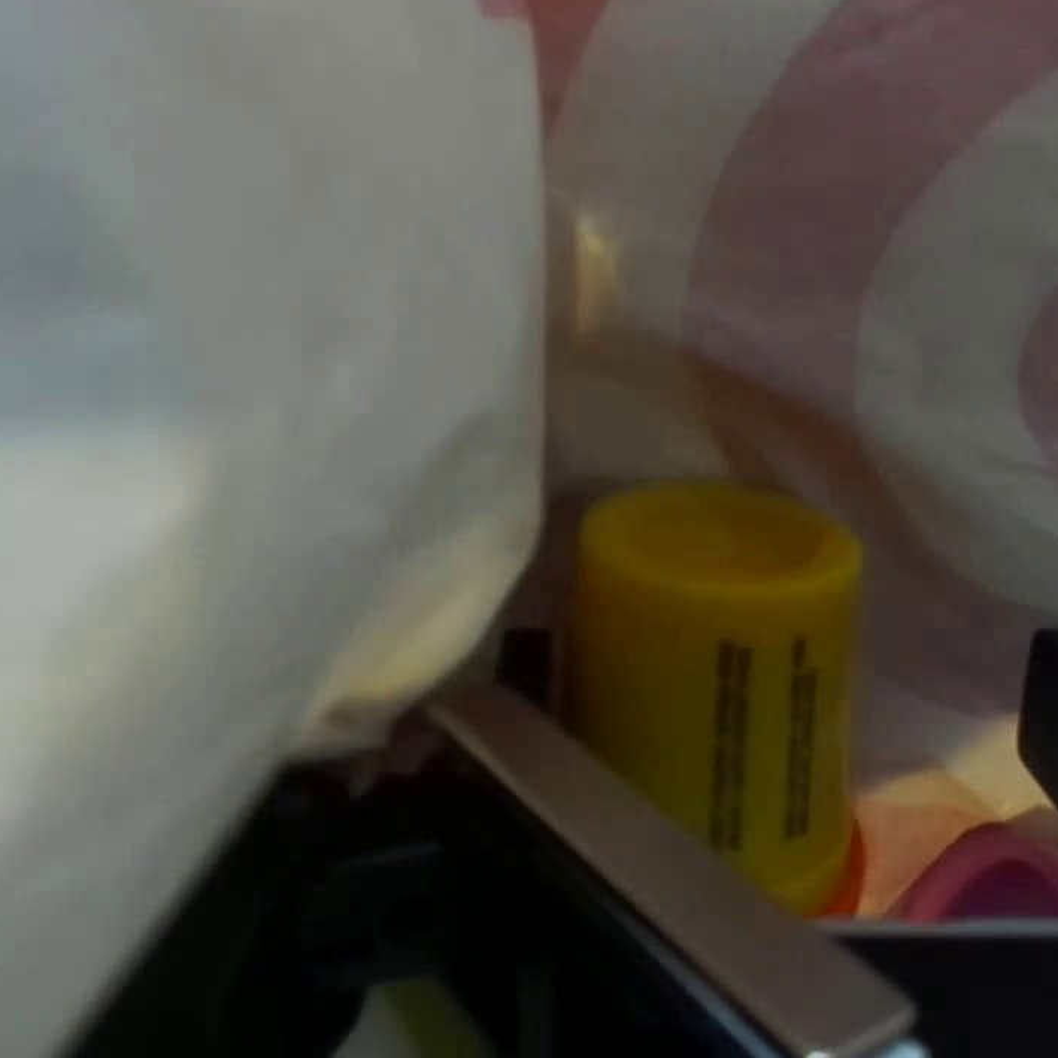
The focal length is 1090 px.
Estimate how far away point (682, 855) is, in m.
0.092
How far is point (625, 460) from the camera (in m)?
0.162
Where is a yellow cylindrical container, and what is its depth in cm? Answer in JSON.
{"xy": [717, 570], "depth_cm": 12.6}
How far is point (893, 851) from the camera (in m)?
0.192
